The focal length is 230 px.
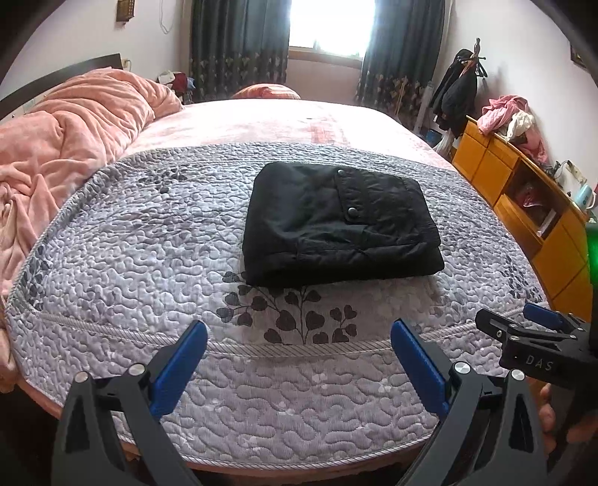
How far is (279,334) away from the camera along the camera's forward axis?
28.5 cm

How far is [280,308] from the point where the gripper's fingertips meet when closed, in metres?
0.179

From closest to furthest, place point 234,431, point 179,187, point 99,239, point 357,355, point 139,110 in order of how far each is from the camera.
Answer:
point 234,431 < point 357,355 < point 99,239 < point 179,187 < point 139,110

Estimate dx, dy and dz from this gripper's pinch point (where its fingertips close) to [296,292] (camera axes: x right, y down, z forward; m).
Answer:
(-0.003, 0.018, 0.189)

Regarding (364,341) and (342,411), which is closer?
(342,411)

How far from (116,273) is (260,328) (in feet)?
0.885

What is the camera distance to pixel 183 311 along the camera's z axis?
0.942 feet

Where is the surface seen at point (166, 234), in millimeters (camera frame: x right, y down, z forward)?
(-242, -36, 375)

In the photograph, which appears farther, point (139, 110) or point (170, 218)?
point (139, 110)

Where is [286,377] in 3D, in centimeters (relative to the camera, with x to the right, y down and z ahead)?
(-1.5, 14.9, 25.2)

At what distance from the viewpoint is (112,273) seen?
30.3 centimetres

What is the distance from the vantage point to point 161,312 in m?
0.280

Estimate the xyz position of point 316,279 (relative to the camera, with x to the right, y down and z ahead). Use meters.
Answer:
(0.025, 0.035, 0.318)

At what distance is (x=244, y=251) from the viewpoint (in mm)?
330

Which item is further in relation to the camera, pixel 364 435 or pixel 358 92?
pixel 358 92

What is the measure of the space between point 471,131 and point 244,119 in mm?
2056

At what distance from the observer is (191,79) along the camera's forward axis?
1.761 m

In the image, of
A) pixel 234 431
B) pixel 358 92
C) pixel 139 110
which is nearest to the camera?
pixel 234 431

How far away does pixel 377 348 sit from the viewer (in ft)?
0.930

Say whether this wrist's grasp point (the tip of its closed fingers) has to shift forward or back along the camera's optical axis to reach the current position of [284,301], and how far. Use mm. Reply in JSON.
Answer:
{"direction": "forward", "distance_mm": 180}

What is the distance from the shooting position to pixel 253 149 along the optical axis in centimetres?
62.9

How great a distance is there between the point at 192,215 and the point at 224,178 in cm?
15.2

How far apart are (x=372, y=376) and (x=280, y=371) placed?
0.118 m

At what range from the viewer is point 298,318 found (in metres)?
0.299

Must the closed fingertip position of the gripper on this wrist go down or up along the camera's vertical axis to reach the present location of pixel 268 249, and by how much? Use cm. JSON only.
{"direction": "up", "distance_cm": 4.1}

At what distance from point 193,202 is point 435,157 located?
97.7cm

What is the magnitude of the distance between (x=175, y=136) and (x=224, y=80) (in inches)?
90.12
